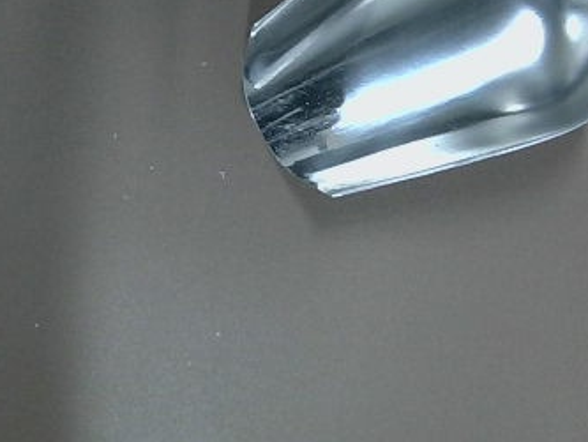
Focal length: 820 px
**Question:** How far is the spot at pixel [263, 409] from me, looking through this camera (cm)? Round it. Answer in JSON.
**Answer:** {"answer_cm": 33}

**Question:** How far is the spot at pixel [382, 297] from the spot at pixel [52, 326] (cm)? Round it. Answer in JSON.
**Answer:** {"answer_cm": 13}

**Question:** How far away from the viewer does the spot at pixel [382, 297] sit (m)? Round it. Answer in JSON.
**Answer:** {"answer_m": 0.33}

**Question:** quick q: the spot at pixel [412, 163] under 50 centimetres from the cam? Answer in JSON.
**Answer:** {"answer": true}

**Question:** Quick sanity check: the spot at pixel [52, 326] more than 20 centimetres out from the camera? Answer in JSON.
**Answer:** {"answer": true}

